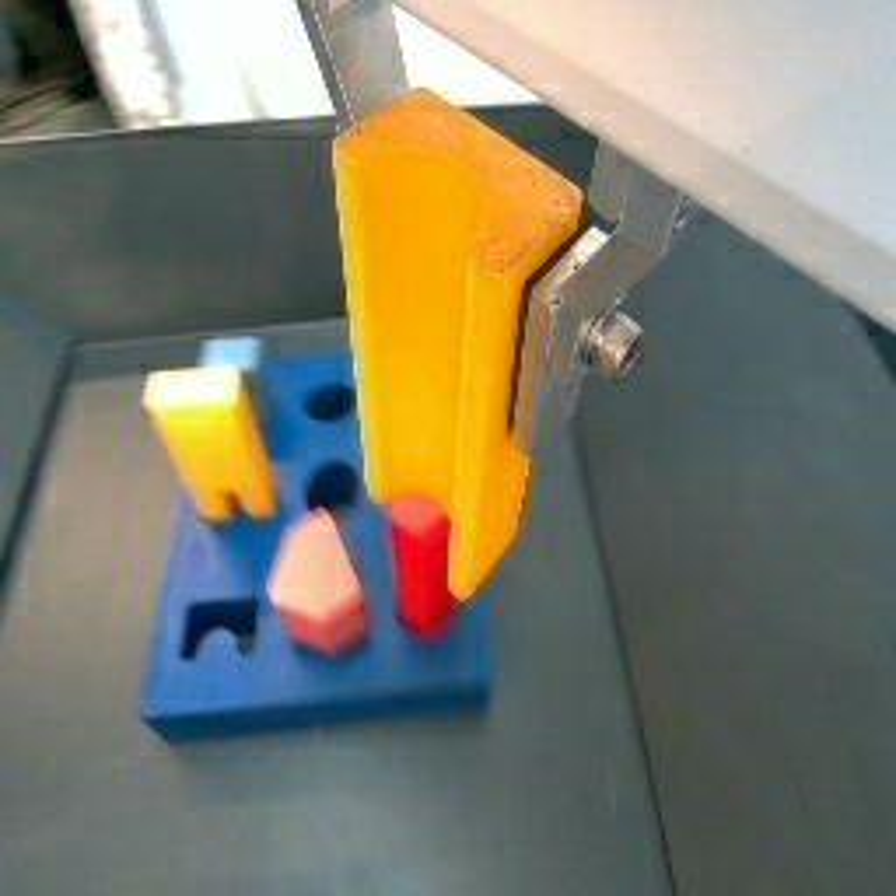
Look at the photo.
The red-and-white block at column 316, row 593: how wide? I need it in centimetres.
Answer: ~4.8 cm.
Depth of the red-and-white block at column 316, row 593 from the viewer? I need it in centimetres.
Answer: ~32.8 cm.
